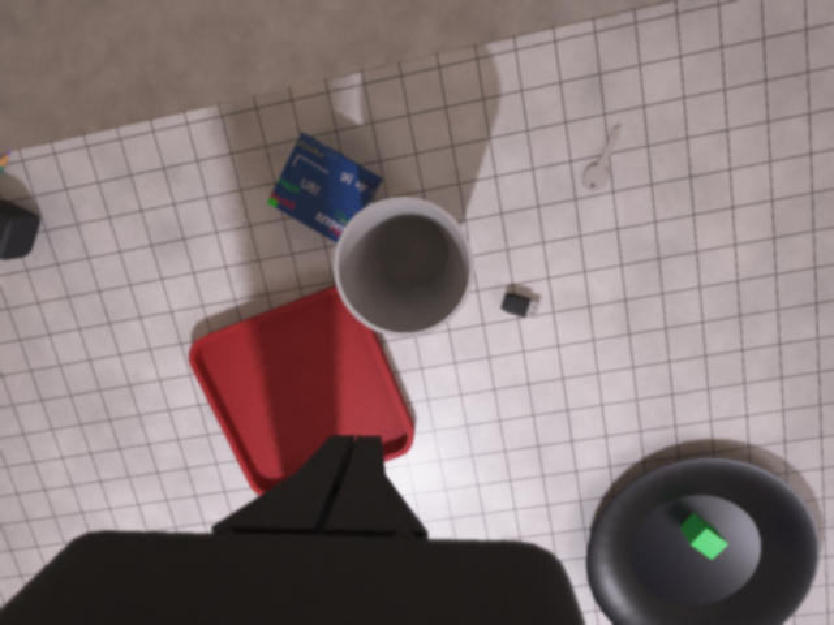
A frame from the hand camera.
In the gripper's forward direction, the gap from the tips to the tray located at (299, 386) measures 12.0 inches.
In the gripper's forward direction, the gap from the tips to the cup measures 11.8 inches.
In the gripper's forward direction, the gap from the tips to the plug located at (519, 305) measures 11.4 inches.
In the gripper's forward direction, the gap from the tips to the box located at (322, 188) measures 10.9 inches.
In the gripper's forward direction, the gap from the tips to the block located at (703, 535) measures 10.5 inches.
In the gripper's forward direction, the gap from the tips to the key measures 11.7 inches.
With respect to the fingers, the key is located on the right.
